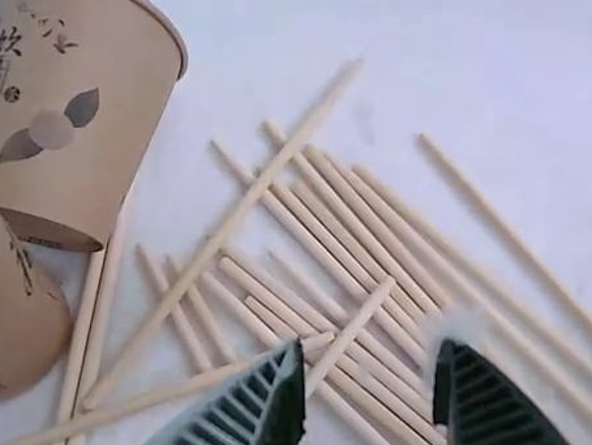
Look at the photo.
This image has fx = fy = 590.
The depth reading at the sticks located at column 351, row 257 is 216 millimeters.
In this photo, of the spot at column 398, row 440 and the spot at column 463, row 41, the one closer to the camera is the spot at column 398, row 440.
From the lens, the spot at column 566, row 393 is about 207 millimeters away.
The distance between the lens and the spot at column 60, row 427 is 182 millimeters.
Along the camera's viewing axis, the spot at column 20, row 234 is 193 millimeters out.
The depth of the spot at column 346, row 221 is 221 millimeters.
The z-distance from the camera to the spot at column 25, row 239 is 199 millimeters.
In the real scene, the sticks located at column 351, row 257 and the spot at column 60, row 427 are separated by 109 millimeters, point to point.
